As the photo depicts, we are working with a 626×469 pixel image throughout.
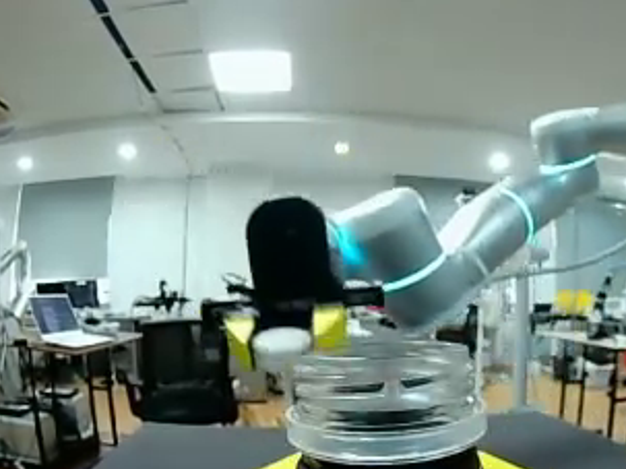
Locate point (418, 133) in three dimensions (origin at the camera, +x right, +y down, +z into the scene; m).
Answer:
(0.757, -0.760, 3.115)

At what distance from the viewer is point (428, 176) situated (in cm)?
393.9

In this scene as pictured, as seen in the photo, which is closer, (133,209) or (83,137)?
(83,137)

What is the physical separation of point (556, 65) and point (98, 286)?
149.15 inches

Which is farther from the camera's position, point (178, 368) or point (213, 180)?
point (213, 180)

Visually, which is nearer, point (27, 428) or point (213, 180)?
point (27, 428)

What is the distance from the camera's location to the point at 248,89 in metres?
2.678

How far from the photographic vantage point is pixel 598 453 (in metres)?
0.426

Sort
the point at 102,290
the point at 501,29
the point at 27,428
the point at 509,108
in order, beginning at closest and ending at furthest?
the point at 27,428
the point at 501,29
the point at 509,108
the point at 102,290

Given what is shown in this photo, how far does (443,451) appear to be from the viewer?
7.6 centimetres

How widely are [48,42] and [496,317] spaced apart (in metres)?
4.237

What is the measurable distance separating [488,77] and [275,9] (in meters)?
1.352

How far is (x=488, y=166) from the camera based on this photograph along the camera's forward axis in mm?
3662

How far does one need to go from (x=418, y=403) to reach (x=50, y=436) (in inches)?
86.60

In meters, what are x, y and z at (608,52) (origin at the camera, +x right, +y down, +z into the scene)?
(1.610, -1.105, 1.925)

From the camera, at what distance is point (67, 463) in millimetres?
1645

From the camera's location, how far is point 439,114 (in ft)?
9.730

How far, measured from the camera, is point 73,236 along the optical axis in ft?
11.753

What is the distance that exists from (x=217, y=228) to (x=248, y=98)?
1315mm

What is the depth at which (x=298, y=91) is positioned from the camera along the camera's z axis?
8.882 ft

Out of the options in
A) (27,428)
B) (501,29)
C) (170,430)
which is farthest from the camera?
(501,29)

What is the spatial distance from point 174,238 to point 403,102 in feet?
7.151

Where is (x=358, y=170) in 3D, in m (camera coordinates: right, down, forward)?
(0.396, -0.575, 3.880)
